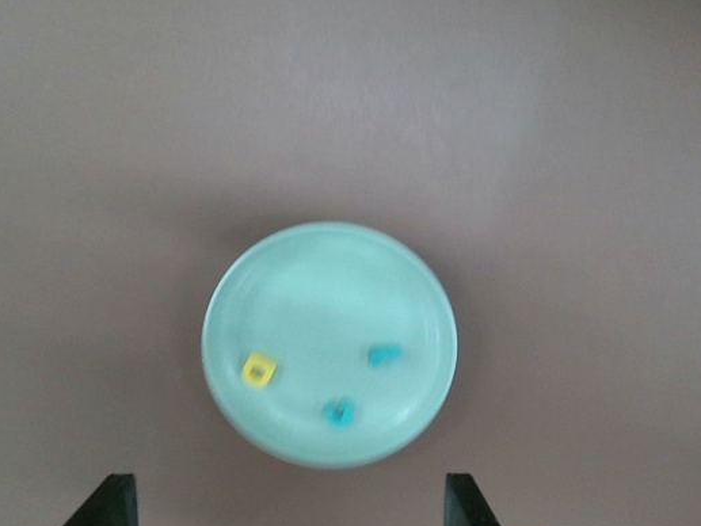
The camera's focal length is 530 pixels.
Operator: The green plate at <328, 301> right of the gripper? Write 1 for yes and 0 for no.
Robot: 1
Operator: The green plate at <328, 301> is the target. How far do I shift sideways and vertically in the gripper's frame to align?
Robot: Right: 12 millimeters, up: 28 millimeters.
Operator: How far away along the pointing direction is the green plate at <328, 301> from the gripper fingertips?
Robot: 256 millimeters.
